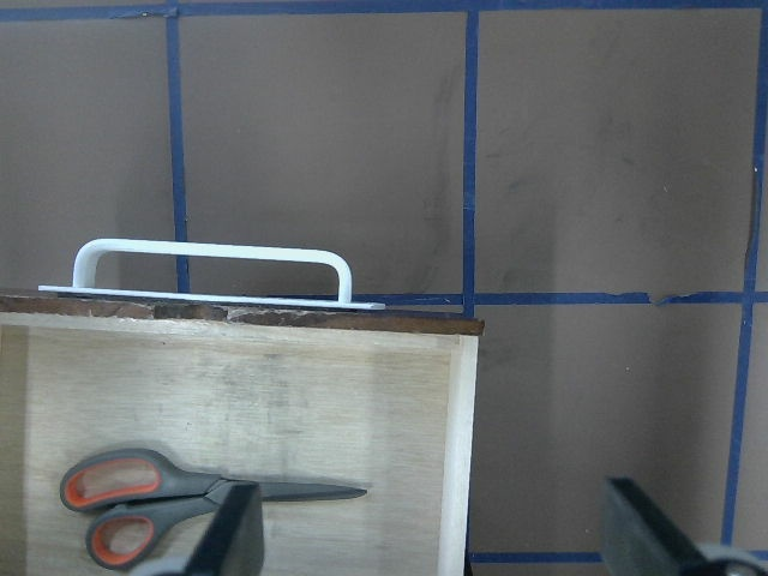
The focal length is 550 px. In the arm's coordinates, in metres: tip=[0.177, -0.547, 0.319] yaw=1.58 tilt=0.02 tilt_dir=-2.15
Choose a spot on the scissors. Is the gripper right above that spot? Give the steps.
Scissors: pixel (132, 474)
Going straight down, the gripper lands at: (411, 353)
Error right in the image ≈ -0.185 m
Error up in the image ≈ -0.077 m
Image right, in the arm's axes = (cos(yaw), sin(yaw)) = (cos(1.58), sin(1.58)) = (-0.009, 1.000)
Image up, in the arm's axes = (-sin(yaw), cos(yaw)) = (-1.000, -0.009)
Move = error right × image right + error up × image up = -0.185 × (-0.009, 1.000) + (-0.077) × (-1.000, -0.009) = (0.079, -0.184) m
Target = tip + move = (0.177, -0.547) + (0.079, -0.184) = (0.256, -0.731) m
Length of the move = √(0.079² + (-0.184)²) = 0.200 m
Lined up (within 0.02 m)? 0.200 ≥ 0.02, so no
